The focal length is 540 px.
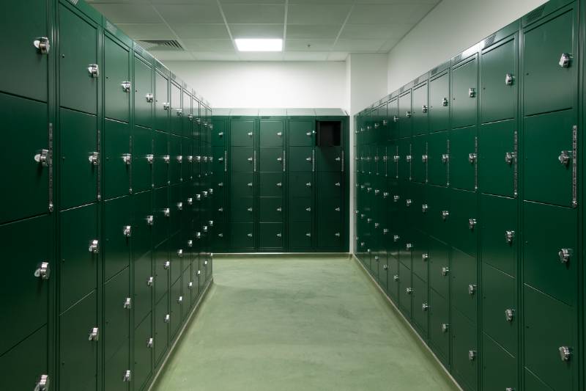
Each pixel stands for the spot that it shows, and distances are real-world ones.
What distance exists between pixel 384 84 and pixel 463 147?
17.5 ft

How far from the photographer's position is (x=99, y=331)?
2502mm

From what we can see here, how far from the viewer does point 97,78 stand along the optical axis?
2.40 meters

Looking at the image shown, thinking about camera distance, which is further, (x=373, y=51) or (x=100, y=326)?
(x=373, y=51)

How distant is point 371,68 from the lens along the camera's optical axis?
331 inches

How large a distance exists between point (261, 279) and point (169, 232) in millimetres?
3199

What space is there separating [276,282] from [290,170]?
2151mm

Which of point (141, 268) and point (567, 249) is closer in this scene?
point (567, 249)

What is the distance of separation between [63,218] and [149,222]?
54.2 inches

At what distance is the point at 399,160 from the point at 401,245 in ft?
2.61

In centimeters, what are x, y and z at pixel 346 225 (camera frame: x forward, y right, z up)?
(855, 85, -47)

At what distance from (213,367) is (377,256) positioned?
112 inches

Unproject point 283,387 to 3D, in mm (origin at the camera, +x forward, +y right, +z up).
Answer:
(3703, -62, -1307)

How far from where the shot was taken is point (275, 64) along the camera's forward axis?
29.4 ft

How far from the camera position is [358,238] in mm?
7949

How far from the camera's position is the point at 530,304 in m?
2.42

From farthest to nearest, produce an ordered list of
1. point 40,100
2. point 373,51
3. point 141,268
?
1. point 373,51
2. point 141,268
3. point 40,100

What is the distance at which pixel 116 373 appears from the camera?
277 centimetres

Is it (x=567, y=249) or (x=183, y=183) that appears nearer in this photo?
(x=567, y=249)

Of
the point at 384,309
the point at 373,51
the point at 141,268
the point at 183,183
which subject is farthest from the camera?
the point at 373,51

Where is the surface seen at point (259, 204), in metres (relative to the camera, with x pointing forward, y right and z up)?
(8.48, -0.52, -0.14)

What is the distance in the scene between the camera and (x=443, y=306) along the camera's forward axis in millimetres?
3789

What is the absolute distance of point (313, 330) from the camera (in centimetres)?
498
